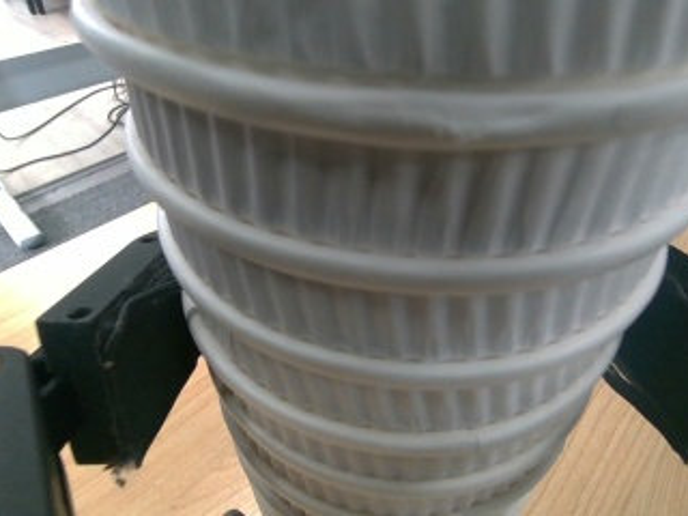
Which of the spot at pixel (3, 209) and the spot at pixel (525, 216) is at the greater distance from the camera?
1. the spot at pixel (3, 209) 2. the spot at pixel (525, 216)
1
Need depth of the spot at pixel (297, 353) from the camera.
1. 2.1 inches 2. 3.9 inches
1
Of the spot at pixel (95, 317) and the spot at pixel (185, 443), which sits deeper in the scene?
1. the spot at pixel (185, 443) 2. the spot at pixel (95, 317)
1
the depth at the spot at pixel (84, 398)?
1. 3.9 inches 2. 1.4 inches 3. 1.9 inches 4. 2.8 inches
4
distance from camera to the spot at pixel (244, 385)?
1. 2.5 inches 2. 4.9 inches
1
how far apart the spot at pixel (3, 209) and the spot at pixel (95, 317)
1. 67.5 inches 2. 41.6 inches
1
